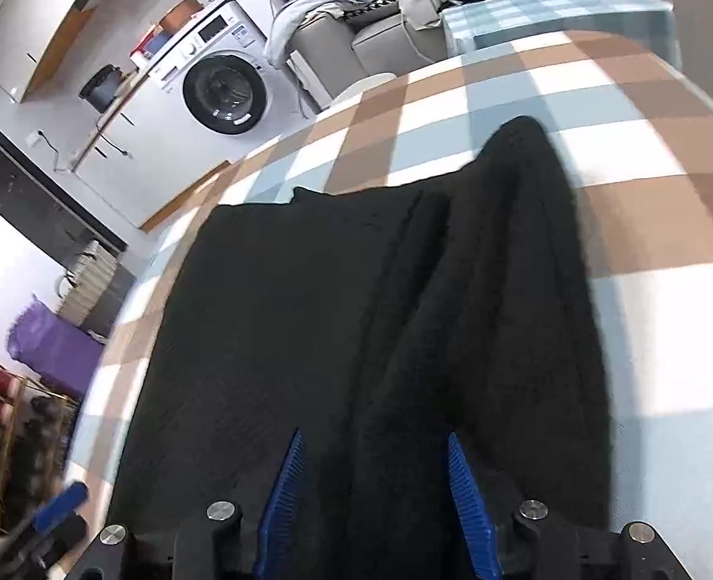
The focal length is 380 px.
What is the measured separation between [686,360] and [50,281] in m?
2.376

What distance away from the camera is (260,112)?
6.276 ft

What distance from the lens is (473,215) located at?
0.178 meters

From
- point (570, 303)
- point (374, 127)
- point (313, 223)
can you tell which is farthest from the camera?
point (374, 127)

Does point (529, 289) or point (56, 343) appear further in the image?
point (56, 343)

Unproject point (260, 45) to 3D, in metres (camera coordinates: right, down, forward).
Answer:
(-0.517, -1.331, 1.665)

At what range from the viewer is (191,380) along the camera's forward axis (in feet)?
0.711

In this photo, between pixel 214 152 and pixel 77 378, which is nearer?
pixel 77 378

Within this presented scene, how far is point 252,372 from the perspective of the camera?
0.638 feet

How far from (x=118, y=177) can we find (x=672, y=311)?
335.2 centimetres

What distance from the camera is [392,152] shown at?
31.3cm

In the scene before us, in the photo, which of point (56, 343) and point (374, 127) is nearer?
point (374, 127)

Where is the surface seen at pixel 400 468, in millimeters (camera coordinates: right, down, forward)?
(15, 61, 118)

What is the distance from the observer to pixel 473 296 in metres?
0.152

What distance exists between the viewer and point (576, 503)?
92mm

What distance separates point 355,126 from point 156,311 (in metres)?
0.311

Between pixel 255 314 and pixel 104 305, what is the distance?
1596 millimetres

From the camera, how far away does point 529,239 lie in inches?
6.37

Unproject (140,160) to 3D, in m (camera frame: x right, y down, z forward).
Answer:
(-1.628, -1.045, 2.406)

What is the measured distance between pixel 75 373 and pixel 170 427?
165.1 centimetres

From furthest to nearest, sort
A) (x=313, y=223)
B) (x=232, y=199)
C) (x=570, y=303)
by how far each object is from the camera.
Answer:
(x=232, y=199), (x=313, y=223), (x=570, y=303)

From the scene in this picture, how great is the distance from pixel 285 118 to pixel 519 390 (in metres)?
2.227

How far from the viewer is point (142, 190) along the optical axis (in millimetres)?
2653
